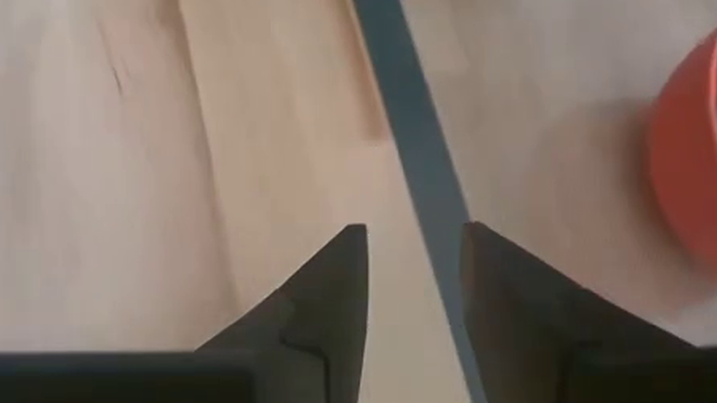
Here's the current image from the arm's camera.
fingertip plane to the taped rectangle @ (411, 153): 5 inches
